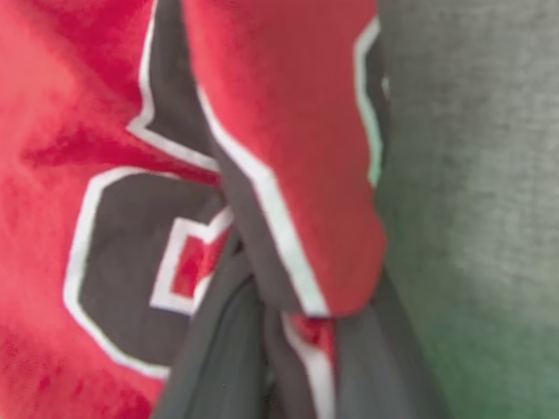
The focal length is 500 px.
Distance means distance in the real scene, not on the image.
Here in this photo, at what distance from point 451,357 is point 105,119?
78 mm

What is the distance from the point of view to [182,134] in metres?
0.095

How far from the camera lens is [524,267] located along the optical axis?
0.077m

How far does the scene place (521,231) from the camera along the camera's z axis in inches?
3.02

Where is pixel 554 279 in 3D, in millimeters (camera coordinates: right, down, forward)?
(41, 11, 74)

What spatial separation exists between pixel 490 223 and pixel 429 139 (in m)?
0.017

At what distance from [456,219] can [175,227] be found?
0.163 ft

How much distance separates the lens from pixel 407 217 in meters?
0.090

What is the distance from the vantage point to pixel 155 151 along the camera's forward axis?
0.095 meters

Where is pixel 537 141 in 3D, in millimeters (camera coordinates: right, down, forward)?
(39, -10, 73)

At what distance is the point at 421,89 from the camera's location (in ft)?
0.275

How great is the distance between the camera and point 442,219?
85 mm

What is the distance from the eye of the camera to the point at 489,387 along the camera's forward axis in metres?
0.084
